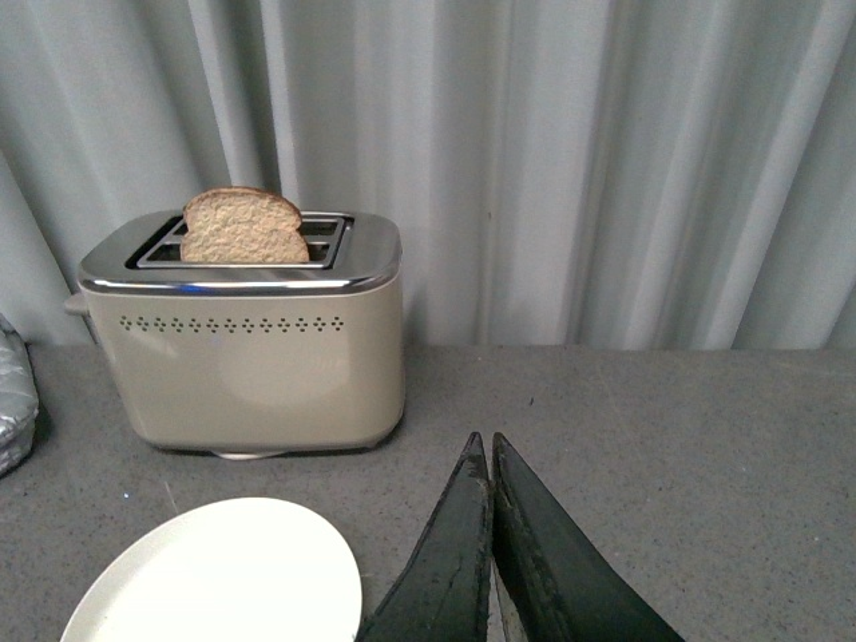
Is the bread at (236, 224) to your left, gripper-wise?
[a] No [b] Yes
b
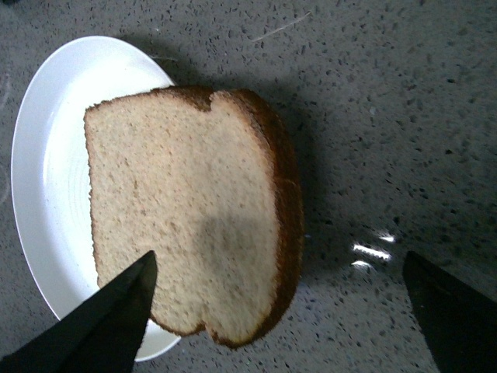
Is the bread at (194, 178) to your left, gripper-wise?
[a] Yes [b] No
a
